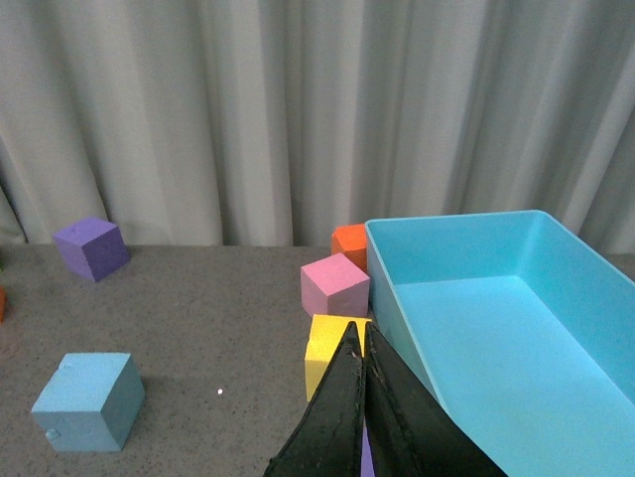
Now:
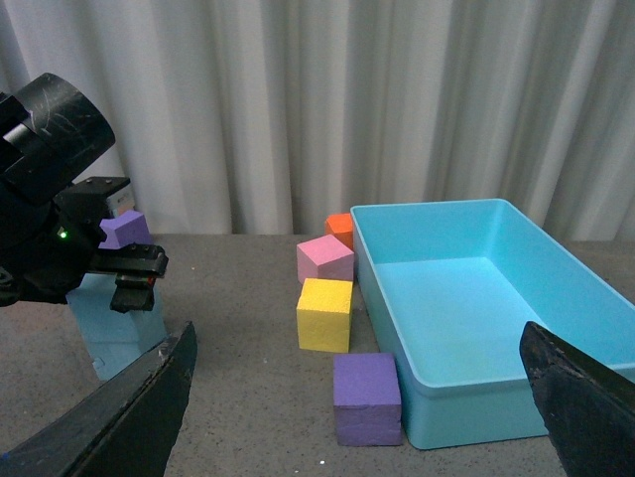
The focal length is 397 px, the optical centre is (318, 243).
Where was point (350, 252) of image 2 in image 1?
[365, 278]
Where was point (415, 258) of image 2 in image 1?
[436, 278]
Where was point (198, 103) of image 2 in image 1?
[181, 95]
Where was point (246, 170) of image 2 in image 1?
[239, 173]
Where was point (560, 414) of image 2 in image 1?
on the gripper
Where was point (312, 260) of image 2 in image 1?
[320, 289]
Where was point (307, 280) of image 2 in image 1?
[316, 317]
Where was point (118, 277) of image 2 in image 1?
moved
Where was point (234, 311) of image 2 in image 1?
[226, 349]
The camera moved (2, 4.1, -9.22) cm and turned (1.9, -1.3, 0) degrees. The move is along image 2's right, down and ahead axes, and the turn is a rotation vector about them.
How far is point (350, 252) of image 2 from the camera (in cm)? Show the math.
Match in image 1: (365, 278)
Lens distortion: small
Without the rotation = (365, 278) rotated by (-1.9, 1.3, 0) degrees = (374, 291)
Disparity in y = 291 − 252 = 39 px
Pixels from centre = 291 − 243 = 48 px
Depth = (focal length × move down − pixels from centre × move ahead) ÷ disparity = (397 × 4.1 − 48 × (-9.22)) ÷ 39 = (1627.7 − (-442.56)) ÷ 39 = 2070.26 ÷ 39 = 53.1 cm
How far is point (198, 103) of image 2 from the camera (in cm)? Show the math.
Match in image 1: (181, 95)
Lens distortion: small
Without the rotation = (181, 95) rotated by (-1.9, 1.3, 0) degrees = (193, 111)
Disparity in y = 111 − 103 = 8 px, too small to triangulate
Estimated depth ≈ 60.2 cm
